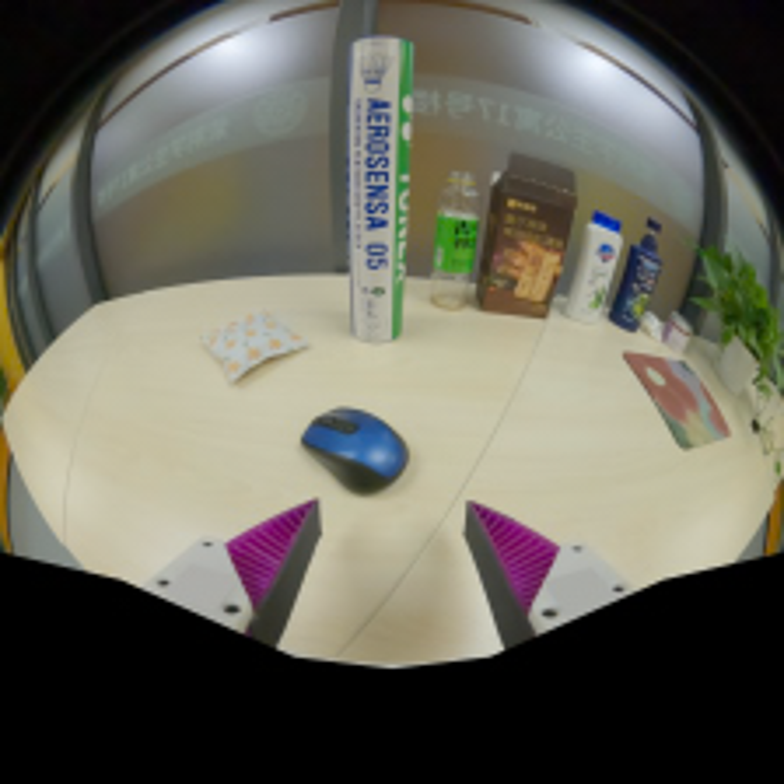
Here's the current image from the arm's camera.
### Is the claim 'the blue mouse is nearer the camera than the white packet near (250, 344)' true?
yes

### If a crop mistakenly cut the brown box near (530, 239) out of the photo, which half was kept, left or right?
left

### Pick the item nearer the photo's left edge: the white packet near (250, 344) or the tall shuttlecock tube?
the white packet

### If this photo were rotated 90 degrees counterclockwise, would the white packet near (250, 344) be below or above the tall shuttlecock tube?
below

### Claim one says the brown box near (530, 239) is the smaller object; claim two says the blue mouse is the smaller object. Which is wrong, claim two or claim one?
claim one

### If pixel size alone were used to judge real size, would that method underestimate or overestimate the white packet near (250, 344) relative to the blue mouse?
underestimate

